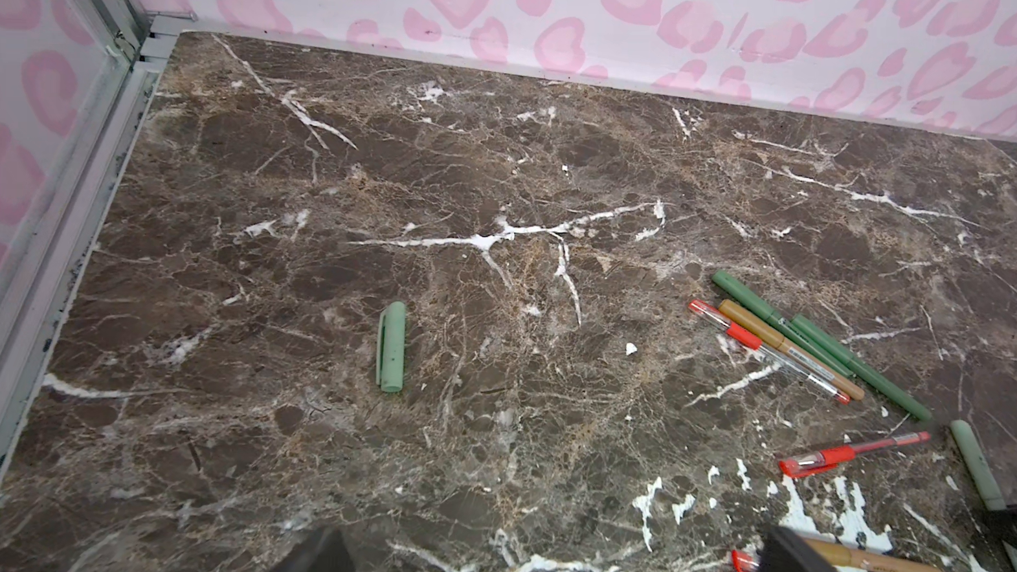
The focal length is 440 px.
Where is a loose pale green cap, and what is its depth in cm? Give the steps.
Pixel: (391, 347)
Edge pixels: (388, 393), (393, 302)
Apparent size = √((393 - 388)² + (393 - 302)²) = 91 px
True size ≈ 5.9 cm
Depth = focal length · true size / apparent size = 440 · 5.9 / 91 = 28.5 cm
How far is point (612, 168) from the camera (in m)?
0.426
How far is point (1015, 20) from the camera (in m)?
0.507
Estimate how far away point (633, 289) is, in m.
0.368
